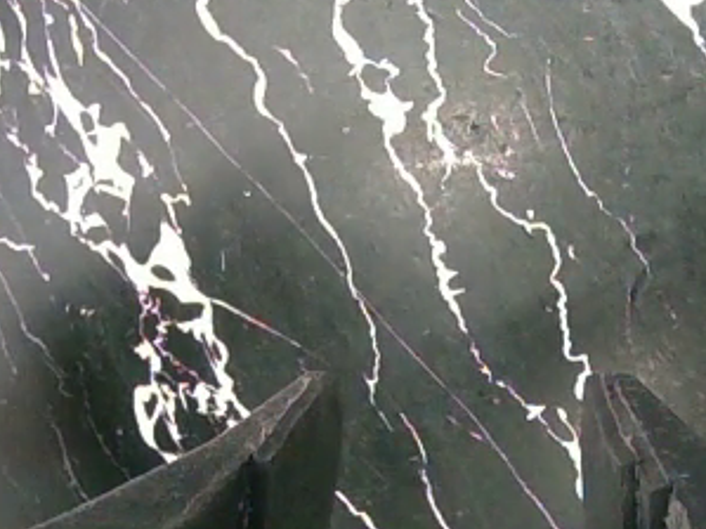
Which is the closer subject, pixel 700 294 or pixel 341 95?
pixel 700 294

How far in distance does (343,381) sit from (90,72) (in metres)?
0.104

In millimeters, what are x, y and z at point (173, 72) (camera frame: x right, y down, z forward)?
(-41, -45, 230)

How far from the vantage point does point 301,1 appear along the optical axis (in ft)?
0.649

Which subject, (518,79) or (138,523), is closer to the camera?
(138,523)

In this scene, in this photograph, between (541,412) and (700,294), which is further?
(541,412)

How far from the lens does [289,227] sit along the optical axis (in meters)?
0.220

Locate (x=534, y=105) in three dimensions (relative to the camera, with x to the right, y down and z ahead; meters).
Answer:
(0.033, -0.029, 0.168)

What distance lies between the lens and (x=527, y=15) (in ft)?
0.538

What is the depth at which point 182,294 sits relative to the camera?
0.253 metres

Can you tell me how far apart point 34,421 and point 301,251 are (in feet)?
0.500

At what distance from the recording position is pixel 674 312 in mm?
161

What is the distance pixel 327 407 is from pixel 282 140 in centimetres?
8.8

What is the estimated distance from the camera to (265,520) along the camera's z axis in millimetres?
105

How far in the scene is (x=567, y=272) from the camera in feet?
0.569

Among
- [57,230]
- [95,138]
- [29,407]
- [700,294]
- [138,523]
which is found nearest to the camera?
[138,523]

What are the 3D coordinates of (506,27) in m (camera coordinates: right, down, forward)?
(0.028, -0.043, 0.168)

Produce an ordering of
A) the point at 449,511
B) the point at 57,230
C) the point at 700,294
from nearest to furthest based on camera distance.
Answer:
the point at 700,294
the point at 449,511
the point at 57,230

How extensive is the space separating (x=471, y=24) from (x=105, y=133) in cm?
11.9

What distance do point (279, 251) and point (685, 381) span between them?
101mm

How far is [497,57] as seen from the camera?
0.559 ft

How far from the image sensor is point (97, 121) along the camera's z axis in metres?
0.255

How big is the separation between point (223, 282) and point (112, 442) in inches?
3.44
